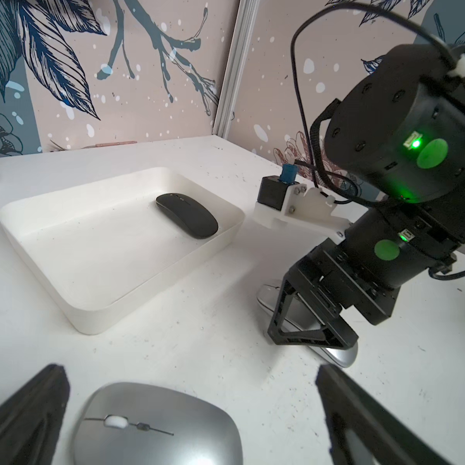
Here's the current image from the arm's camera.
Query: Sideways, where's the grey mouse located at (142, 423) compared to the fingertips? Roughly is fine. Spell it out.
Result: three centimetres to the left
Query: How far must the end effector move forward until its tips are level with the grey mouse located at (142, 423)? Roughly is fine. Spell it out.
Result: four centimetres
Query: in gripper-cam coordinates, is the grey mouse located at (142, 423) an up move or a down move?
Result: down
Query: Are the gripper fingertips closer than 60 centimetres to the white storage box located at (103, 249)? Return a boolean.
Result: true
